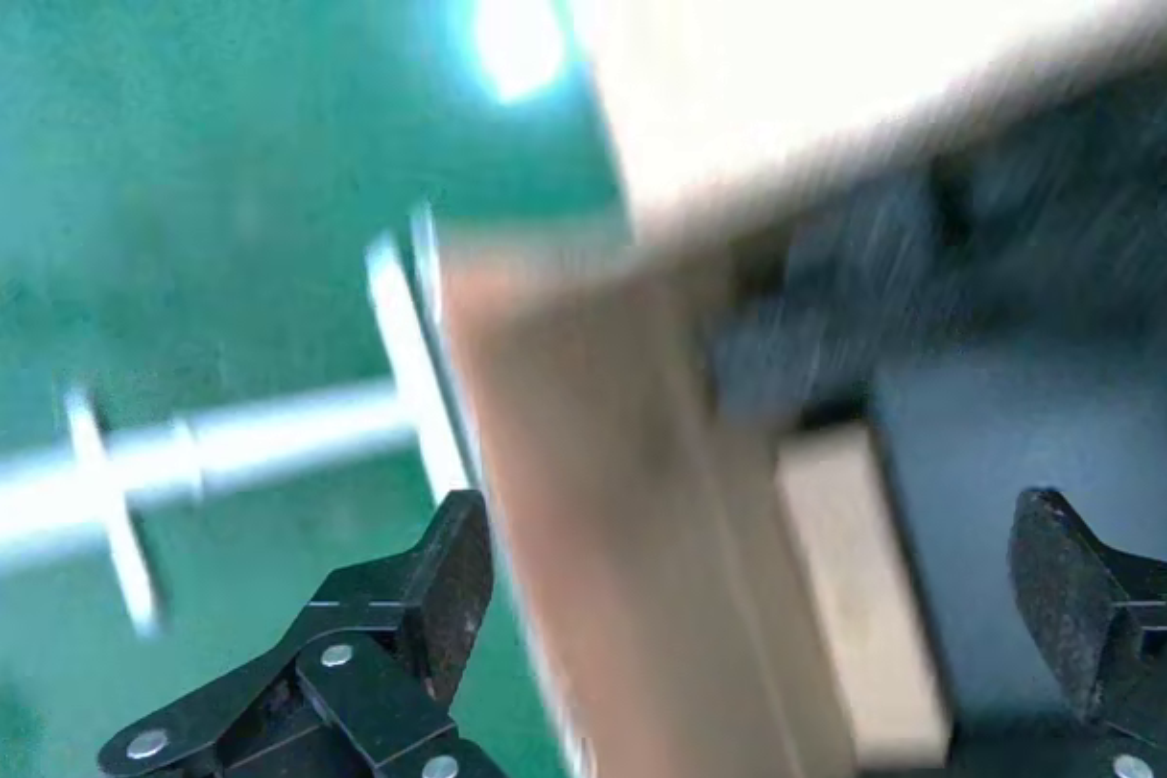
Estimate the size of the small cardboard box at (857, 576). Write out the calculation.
Actual size ≈ 18.8 cm
Edge pixels: (818, 432), (909, 767)
Apparent size = √((909 - 818)² + (767 - 432)²) = 347 px
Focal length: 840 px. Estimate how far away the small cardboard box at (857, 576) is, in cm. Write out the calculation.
Depth = focal length × actual size / apparent size = 840 × 18.8 / 347 = 45.5 cm
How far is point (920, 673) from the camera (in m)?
0.434
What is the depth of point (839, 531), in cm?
42.6
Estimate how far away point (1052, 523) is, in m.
0.146
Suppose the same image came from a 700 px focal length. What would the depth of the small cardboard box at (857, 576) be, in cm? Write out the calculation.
Depth = focal length × actual size / apparent size = 700 × 18.8 / 347 = 37.9 cm
